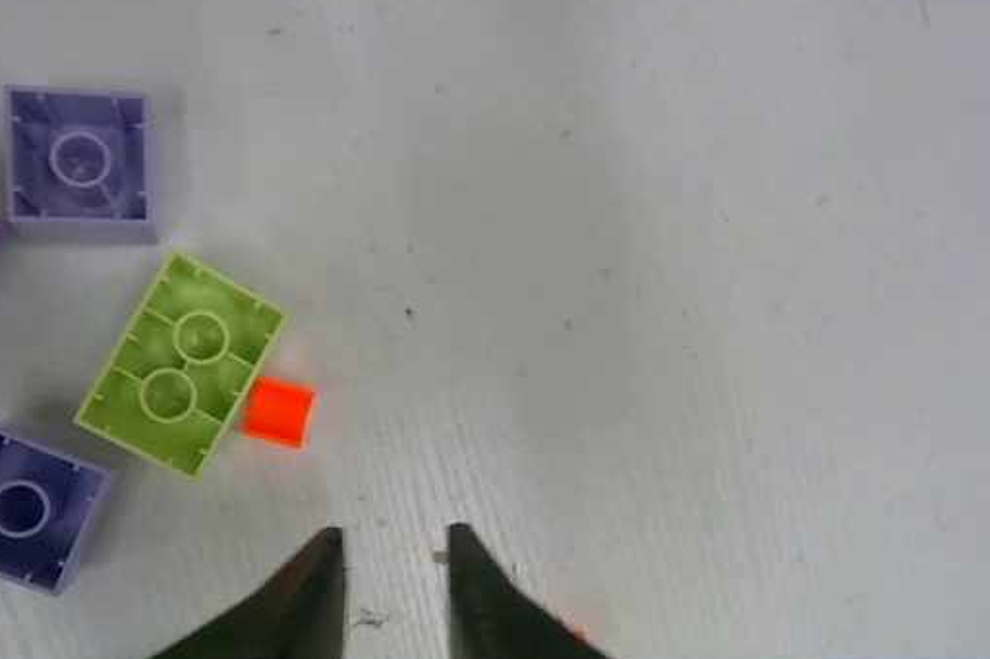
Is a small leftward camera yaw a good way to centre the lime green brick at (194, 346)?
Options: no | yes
yes
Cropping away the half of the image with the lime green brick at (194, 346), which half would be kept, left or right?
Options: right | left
right
